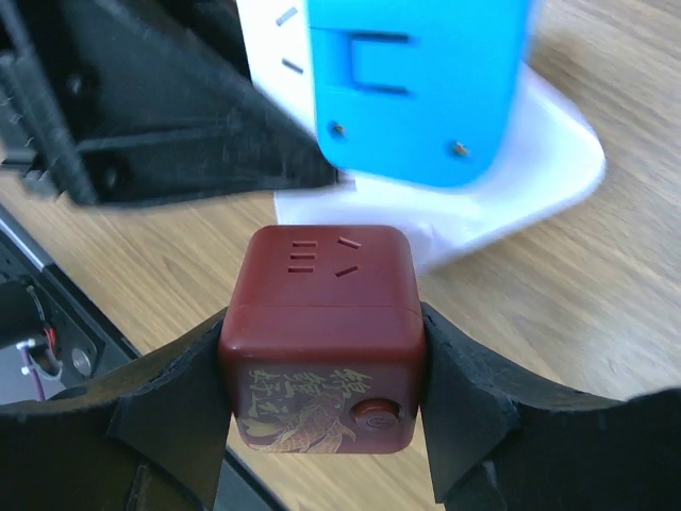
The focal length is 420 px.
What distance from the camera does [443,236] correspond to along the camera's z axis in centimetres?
15.2

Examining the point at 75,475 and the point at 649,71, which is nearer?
the point at 75,475

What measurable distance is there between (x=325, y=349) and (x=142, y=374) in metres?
0.042

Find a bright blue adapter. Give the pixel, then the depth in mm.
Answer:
[415, 84], 102 mm

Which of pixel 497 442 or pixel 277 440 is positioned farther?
pixel 277 440

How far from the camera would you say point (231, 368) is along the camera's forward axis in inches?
4.25

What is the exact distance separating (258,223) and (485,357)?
19.6 centimetres

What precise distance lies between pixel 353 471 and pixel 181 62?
272mm

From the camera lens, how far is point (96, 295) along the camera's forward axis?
0.385 m

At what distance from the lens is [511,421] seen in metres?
0.060

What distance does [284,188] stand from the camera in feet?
0.466

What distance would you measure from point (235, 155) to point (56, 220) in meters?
0.337

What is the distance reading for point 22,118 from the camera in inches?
4.47

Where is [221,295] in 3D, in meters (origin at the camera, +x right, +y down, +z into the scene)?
(-0.086, 0.026, 0.301)

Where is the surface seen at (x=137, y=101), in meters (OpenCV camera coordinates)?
(-0.060, -0.046, 0.122)

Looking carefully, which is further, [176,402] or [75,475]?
[176,402]

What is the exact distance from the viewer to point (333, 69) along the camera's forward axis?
0.350 ft

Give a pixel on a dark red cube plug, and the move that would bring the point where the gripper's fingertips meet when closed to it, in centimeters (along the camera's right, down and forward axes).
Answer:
(319,334), offset (-0.1, 0.0, -4.0)

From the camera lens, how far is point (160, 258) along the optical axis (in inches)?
12.73
